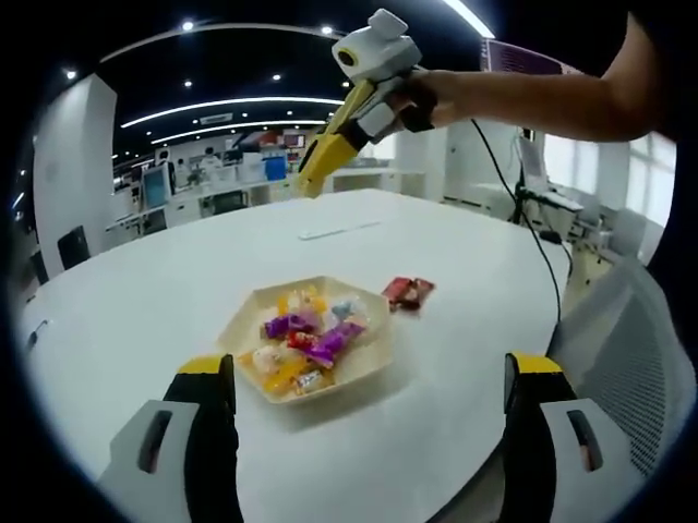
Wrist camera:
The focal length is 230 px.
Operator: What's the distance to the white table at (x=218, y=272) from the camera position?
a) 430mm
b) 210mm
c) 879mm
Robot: a)
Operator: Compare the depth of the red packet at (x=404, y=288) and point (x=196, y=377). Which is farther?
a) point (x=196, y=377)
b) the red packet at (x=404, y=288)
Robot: b)
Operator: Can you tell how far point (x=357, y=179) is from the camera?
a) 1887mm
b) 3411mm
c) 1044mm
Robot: b)
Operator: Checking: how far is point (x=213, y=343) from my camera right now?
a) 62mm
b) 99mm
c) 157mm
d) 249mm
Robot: d)
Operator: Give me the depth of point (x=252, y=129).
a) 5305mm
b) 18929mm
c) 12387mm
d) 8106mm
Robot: a)
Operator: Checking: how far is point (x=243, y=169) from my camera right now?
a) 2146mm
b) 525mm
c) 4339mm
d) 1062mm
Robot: a)
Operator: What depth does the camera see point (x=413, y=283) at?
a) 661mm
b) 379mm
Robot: b)
